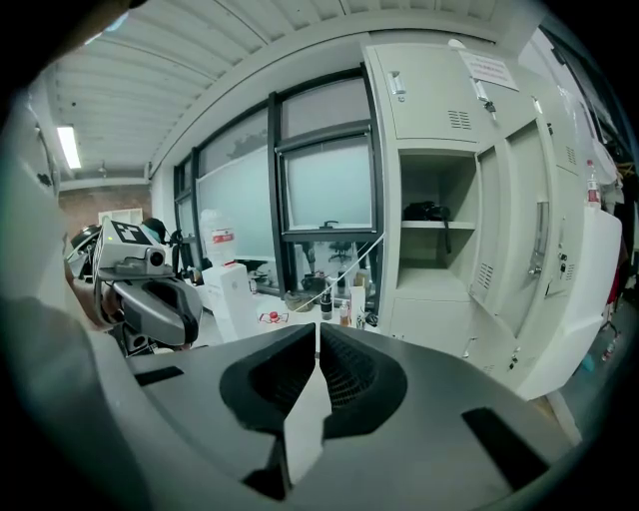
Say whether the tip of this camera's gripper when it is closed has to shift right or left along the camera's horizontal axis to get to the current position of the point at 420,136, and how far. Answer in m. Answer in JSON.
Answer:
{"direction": "right", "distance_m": 0.294}

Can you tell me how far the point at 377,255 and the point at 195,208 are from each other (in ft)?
8.824

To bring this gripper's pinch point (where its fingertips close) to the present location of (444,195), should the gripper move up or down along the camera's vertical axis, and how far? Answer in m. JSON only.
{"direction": "up", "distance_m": 0.333}

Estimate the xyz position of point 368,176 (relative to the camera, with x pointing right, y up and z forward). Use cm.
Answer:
(37.0, 58.9, 104.6)

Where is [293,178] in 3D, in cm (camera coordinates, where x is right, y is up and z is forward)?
(-25.1, 69.3, 129.2)

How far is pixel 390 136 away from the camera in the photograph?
1.151 feet

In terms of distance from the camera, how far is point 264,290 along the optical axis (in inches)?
66.39

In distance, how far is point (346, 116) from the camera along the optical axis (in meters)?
0.969

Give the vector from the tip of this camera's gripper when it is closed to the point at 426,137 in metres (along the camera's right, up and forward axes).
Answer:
(0.311, 0.385, 0.206)

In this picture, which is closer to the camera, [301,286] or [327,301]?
[327,301]

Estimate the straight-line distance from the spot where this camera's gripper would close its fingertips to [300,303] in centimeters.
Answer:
127.8

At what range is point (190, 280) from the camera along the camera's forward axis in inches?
78.78

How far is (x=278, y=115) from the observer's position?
3.782 feet

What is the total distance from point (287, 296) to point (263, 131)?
1744mm

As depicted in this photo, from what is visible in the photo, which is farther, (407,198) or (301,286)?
(301,286)

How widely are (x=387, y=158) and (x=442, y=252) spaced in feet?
1.794

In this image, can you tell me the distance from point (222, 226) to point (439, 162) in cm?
138.3

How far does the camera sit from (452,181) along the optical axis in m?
0.479

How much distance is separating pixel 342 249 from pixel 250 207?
1.124 metres

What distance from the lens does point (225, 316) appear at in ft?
3.687

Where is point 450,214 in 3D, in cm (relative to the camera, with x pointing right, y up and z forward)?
(57.1, 17.2, 52.8)

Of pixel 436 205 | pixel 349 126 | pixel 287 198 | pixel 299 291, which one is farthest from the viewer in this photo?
pixel 299 291

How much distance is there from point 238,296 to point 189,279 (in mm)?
1712

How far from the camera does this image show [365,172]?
1.047 meters

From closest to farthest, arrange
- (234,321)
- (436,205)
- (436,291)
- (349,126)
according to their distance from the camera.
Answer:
(436,291) → (436,205) → (349,126) → (234,321)

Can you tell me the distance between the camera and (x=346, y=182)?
1.122 meters

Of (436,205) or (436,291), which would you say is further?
(436,205)
